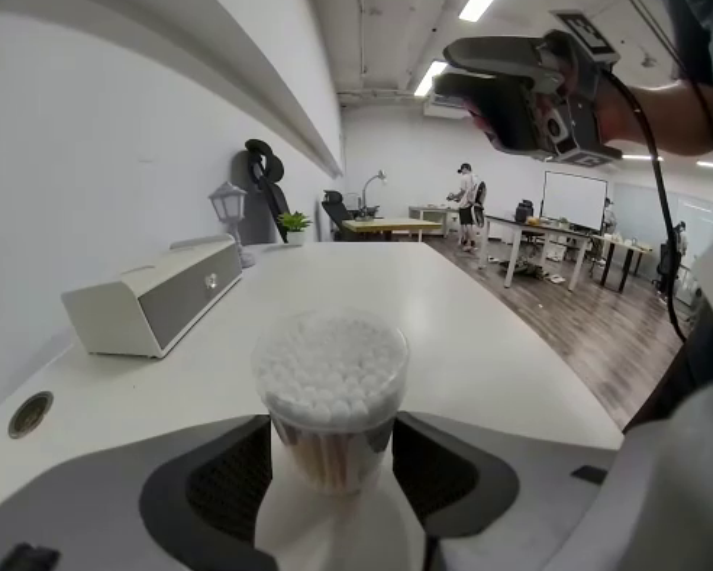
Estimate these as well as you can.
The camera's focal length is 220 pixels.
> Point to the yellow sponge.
not visible
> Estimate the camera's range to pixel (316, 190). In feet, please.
8.0 feet
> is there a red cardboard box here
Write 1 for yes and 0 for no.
0
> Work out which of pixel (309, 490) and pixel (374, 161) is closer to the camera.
pixel (309, 490)
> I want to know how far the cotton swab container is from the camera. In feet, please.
0.2 feet
